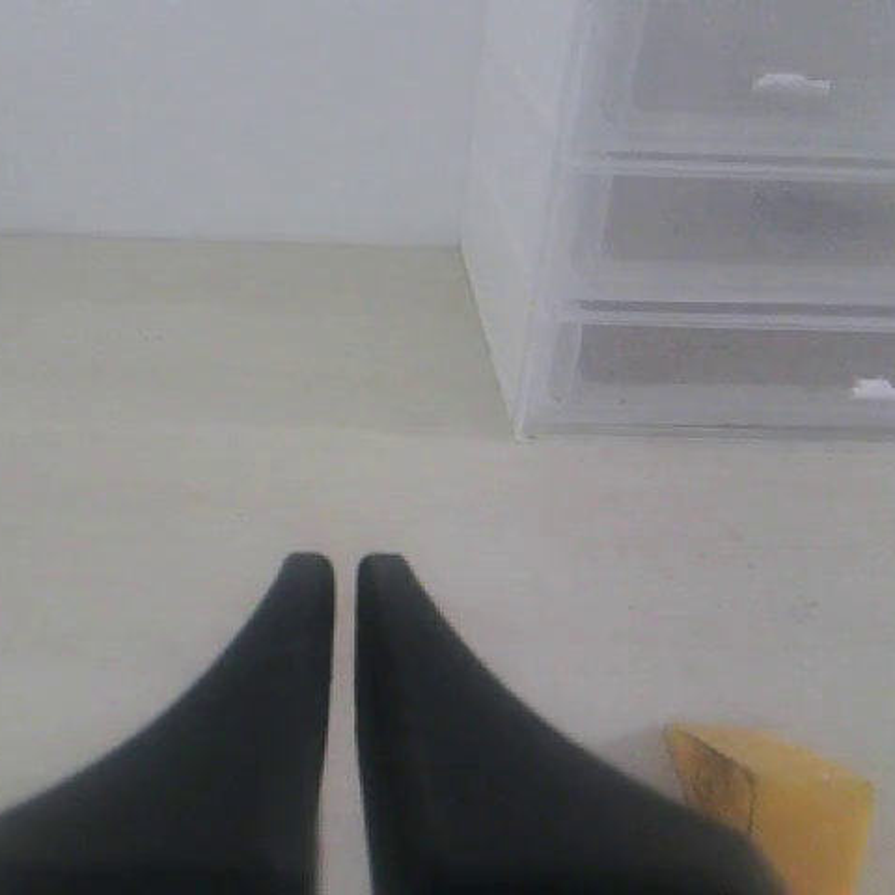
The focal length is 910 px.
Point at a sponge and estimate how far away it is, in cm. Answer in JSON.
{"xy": [780, 808], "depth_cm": 26.3}
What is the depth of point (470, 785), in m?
0.064
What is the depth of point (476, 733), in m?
0.074
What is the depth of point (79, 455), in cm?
45.2
